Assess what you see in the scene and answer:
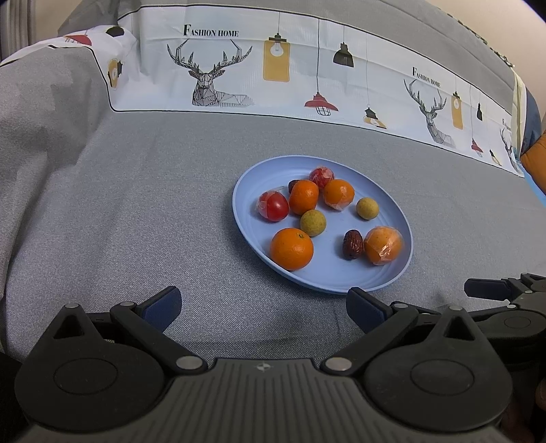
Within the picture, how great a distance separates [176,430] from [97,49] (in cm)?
51.2

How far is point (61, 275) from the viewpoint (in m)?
0.174

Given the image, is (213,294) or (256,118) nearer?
(213,294)

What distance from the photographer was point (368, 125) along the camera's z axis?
0.509 metres

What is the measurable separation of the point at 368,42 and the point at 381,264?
0.595 m

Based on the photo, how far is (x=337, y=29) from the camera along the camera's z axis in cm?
46.8

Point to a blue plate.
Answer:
[341,279]

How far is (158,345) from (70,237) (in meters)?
0.217

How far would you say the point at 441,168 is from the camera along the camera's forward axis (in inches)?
17.80

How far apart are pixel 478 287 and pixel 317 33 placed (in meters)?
0.603

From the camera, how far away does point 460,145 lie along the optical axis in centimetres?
59.9

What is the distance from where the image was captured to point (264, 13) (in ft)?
1.422

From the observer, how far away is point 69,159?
0.266 metres

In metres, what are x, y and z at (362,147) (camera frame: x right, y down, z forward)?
(0.178, -0.148, 0.429)

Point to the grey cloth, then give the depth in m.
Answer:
[136,204], 0.250 m

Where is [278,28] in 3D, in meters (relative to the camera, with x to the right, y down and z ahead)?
(0.031, -0.459, 0.456)

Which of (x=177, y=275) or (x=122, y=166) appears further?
(x=122, y=166)

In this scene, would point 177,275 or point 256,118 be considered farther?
point 256,118

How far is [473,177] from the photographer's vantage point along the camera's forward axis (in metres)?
0.478
